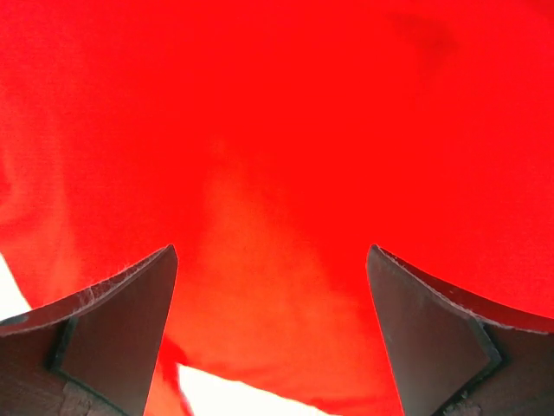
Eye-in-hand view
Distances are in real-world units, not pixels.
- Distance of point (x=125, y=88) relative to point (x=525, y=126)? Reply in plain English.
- Measured point to point, point (x=525, y=126) and point (x=125, y=88) are 291 mm apart.
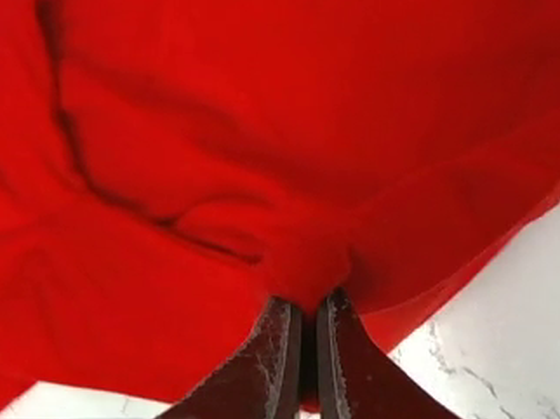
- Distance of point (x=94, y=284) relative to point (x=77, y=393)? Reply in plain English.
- Measured point to point, point (x=77, y=393) and point (x=94, y=284) are 72 mm apart.
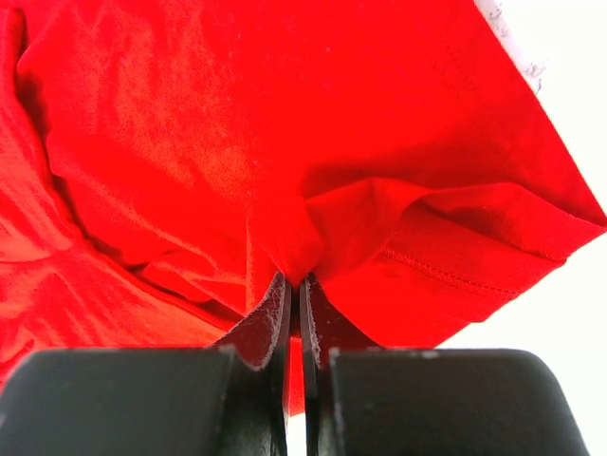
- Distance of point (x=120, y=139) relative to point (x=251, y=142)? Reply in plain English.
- Measured point to point, point (x=251, y=142) and point (x=120, y=139) are 86 mm apart.
